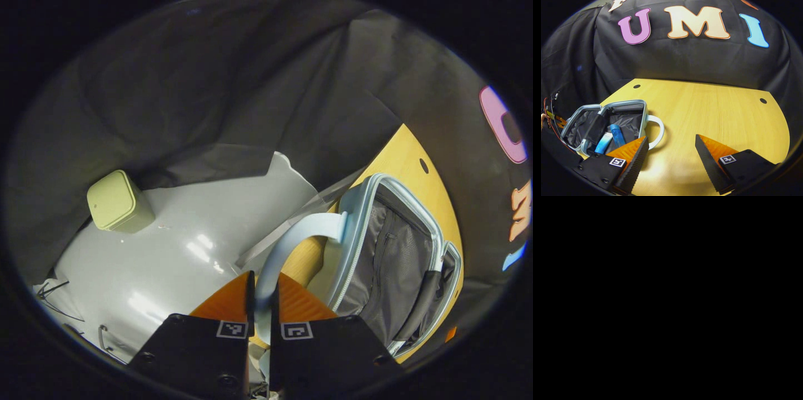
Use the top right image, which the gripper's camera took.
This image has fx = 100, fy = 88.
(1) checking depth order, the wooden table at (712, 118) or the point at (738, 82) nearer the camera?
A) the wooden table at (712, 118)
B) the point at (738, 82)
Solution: A)
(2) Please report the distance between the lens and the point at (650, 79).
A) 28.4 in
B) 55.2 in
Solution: A)
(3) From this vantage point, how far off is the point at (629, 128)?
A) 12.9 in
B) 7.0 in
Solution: A)
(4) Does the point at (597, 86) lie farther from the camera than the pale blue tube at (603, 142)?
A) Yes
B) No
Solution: A)
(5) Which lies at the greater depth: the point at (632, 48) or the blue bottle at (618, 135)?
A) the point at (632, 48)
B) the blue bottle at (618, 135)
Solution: A)
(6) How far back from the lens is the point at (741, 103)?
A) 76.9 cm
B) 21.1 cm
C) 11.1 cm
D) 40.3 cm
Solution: D)
